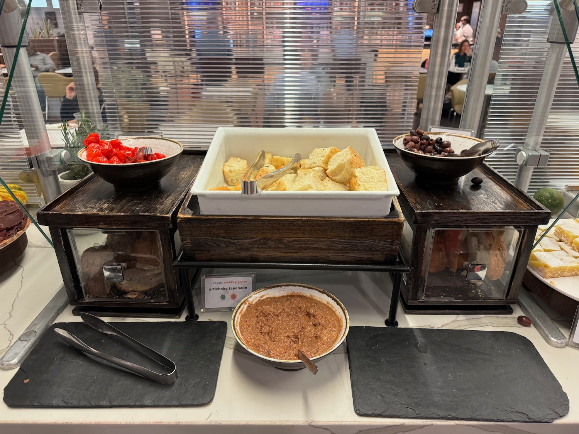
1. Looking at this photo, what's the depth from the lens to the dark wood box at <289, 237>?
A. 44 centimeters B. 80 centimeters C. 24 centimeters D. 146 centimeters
B
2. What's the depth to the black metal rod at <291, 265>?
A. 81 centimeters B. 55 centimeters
A
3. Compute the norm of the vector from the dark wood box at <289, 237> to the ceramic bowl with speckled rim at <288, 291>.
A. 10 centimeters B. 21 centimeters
A
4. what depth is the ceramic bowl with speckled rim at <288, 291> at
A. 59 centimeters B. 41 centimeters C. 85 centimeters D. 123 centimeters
C
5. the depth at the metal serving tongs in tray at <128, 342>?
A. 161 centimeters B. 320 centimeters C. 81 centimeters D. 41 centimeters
C
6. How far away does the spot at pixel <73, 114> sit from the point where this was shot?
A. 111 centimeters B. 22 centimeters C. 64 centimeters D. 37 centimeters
A
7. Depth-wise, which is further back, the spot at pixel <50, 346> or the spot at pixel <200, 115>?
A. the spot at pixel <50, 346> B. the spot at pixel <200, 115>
B
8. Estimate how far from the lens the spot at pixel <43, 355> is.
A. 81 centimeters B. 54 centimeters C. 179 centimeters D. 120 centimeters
A
